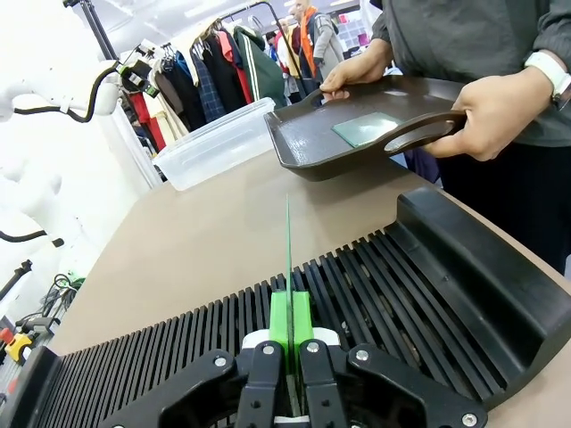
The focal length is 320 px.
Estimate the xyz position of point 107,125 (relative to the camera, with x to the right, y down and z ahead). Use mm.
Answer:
(-1137, -617, 1766)

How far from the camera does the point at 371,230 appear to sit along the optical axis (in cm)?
30.5

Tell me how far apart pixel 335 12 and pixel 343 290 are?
8.956m

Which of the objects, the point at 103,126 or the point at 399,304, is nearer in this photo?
the point at 399,304

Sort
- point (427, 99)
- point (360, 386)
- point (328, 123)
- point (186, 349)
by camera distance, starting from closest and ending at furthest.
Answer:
point (360, 386), point (186, 349), point (427, 99), point (328, 123)

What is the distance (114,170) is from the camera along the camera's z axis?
1.787 meters

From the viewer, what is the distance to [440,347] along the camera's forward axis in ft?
0.537

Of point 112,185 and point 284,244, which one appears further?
point 112,185

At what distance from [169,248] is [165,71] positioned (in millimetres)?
1678

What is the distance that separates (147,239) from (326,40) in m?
2.990

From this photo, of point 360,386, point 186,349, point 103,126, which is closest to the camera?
point 360,386

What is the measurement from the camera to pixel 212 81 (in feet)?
5.663

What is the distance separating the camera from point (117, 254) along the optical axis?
22.21 inches

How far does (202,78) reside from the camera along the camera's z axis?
5.588ft

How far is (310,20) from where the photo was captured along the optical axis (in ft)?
9.341

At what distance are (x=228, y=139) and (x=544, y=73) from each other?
62.2cm

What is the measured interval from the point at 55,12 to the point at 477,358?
244.2cm

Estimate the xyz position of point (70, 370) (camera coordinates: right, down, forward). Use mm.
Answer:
(-237, 163, 269)

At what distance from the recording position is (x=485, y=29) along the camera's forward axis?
0.974 feet

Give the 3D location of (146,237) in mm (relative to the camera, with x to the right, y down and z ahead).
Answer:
(-263, 29, 569)

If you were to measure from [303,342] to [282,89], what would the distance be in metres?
1.849

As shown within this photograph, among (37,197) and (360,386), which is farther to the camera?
(37,197)

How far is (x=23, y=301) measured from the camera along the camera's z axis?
3.034 feet
